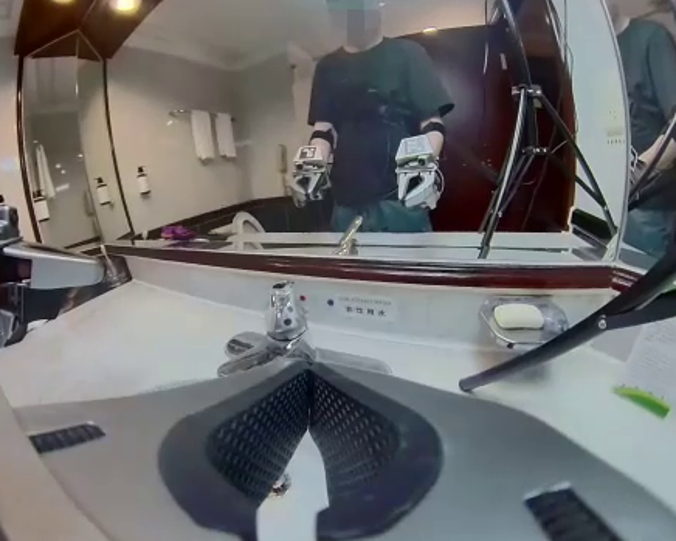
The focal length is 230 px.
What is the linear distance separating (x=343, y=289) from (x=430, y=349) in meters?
0.16

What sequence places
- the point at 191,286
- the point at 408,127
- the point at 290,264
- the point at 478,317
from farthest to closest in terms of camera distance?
the point at 408,127 → the point at 191,286 → the point at 290,264 → the point at 478,317

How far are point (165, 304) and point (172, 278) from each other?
76mm

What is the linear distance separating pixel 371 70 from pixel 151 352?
1.03 metres

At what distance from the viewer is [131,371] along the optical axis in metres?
0.30

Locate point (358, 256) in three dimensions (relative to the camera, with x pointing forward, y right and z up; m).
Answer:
(0.352, 0.032, 0.021)

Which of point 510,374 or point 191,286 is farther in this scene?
point 191,286

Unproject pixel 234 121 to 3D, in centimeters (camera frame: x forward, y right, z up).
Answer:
(165.0, -88.1, 128.4)

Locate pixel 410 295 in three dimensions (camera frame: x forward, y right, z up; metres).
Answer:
(0.331, 0.102, -0.036)

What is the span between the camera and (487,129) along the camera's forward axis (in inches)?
43.88

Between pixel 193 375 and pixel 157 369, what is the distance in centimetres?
7.7

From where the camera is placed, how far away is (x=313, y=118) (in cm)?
81.0

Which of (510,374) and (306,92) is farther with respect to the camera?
(306,92)

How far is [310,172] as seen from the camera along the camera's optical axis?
2.104ft

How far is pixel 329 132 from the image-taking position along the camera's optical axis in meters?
0.80

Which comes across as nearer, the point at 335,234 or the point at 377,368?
the point at 377,368

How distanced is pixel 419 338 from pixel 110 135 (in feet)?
5.69

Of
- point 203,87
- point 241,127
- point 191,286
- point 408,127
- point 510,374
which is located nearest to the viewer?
point 510,374

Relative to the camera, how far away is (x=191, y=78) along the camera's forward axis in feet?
3.95

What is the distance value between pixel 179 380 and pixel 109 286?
67.6 centimetres

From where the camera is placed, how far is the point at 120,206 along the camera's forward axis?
0.99 meters

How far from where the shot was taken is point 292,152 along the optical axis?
1.75m

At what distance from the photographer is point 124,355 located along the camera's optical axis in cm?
33.8
